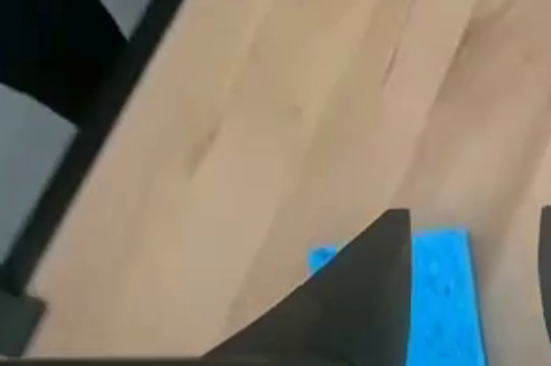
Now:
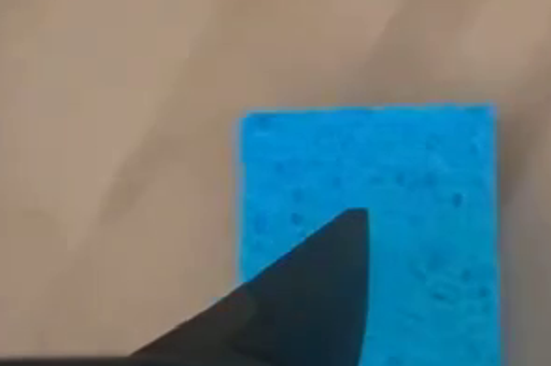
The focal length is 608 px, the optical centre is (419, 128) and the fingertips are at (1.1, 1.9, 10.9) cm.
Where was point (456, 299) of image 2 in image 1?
[454, 355]
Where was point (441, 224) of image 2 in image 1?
[439, 307]
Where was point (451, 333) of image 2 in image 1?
out of view
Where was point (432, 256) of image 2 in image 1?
[436, 328]
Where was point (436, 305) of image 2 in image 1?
[442, 360]
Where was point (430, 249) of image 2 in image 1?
[434, 323]
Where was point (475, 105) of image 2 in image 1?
[453, 229]
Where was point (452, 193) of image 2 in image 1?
[444, 285]
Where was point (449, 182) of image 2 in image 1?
[441, 278]
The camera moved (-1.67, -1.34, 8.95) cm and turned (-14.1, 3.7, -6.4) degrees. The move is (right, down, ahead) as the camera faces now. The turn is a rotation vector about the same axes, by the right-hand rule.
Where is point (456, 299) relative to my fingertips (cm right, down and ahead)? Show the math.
Same point in image 1: (454, 355)
Lens distortion: small
With the camera's turn undone = (454, 355) rotated by (14.1, -3.7, 6.4) degrees = (398, 196)
Disparity in y = 196 − 299 = -103 px
Pixels from centre = 196 − 128 = 68 px
Depth = (focal length × move down − pixels from centre × move ahead) / disparity = (608 × (-1.34) − 68 × 8.95) / (-103) = (-814.72 − 608.6) / (-103) = -1423.32 / (-103) = 13.8 cm
Right of the camera = (x − centre x) × depth / focal length = (456 − 419) × 13.8 / 608 = 0.8 cm
Down from the camera = (y − centre y) × depth / focal length = (299 − 128) × 13.8 / 608 = 3.9 cm
Offset = (right, down, depth) − fingertips = (0.8, 3.9, 13.8) − (1.1, 1.9, 10.9) = (-0.3, 2.0, 2.9) cm
Would closing now pinch that exact spot? no
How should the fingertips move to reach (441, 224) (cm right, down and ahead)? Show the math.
Same point in image 1: (439, 307)
Lens distortion: small
With the camera's turn undone = (439, 307) rotated by (14.1, -3.7, 6.4) degrees = (388, 152)
Disparity in y = 152 − 224 = -72 px
Pixels from centre = 152 − 128 = 24 px
Depth = (focal length × move down − pixels from centre × move ahead) / disparity = (608 × (-1.34) − 24 × 8.95) / (-72) = (-814.72 − 214.8) / (-72) = -1029.52 / (-72) = 14.3 cm
Right of the camera = (x − centre x) × depth / focal length = (441 − 419) × 14.3 / 608 = 0.5 cm
Down from the camera = (y − centre y) × depth / focal length = (224 − 128) × 14.3 / 608 = 2.3 cm
Offset = (right, down, depth) − fingertips = (0.5, 2.3, 14.3) − (1.1, 1.9, 10.9) = (-0.6, 0.4, 3.4) cm
Would closing now pinch that exact spot? no
